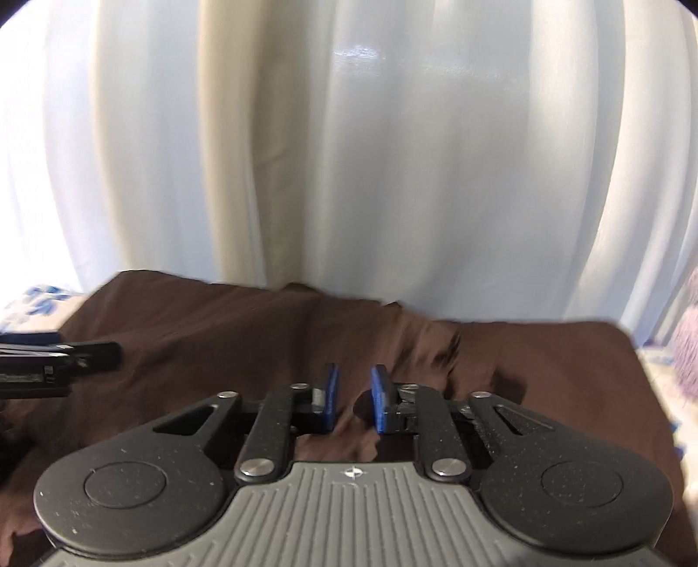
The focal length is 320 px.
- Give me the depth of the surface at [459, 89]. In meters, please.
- It's roughly 0.298 meters from the lens.
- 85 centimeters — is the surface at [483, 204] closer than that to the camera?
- Yes
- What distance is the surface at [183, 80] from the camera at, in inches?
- 11.7 inches, roughly.
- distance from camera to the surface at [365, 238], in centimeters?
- It's about 40.4 centimeters away.
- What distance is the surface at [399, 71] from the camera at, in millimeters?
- It's 296 millimeters away.
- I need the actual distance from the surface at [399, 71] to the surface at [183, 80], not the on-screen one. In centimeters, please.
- Close to 26.8 centimeters.
